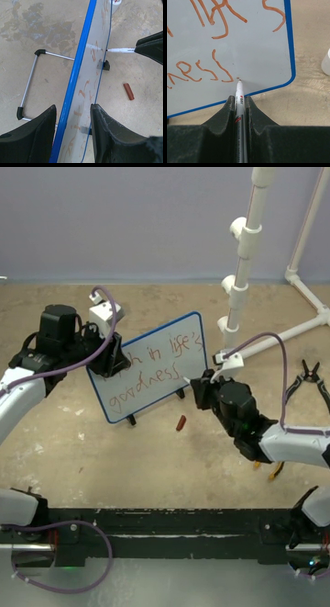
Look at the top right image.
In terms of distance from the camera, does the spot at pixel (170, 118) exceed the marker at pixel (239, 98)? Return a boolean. True
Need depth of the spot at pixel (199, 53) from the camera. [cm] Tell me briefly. Somewhere near 16.9 cm.
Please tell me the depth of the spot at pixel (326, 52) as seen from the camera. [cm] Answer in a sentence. Its depth is about 25.9 cm.
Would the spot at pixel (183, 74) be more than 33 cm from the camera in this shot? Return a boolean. False
